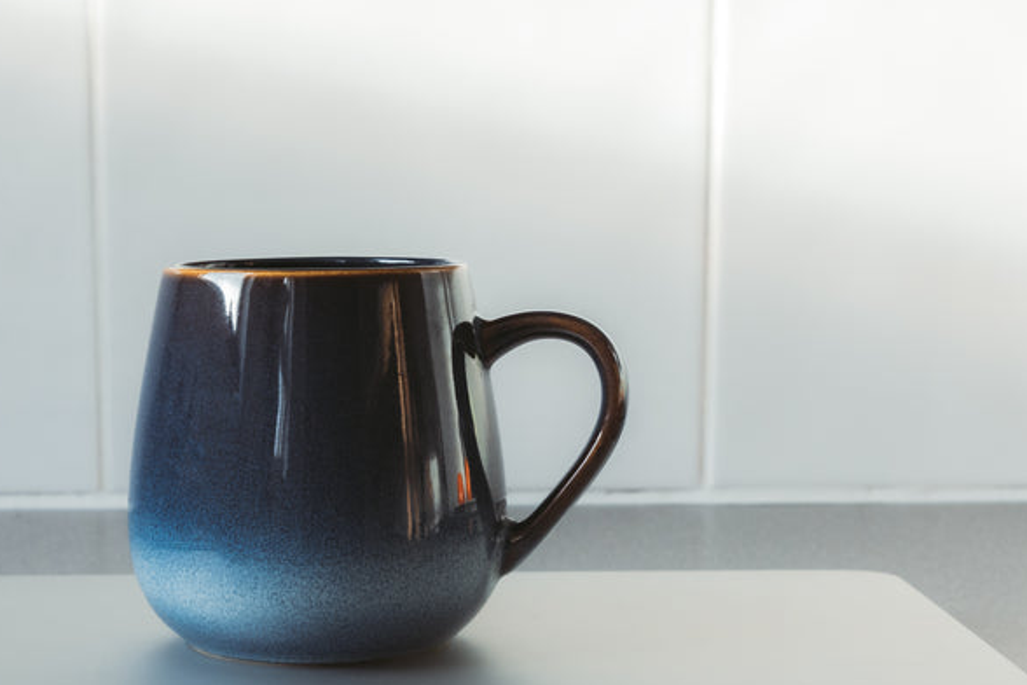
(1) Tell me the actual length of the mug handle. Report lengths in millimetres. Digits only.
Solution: 58
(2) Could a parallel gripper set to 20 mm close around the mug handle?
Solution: no
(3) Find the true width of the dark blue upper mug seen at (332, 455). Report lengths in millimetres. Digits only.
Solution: 115
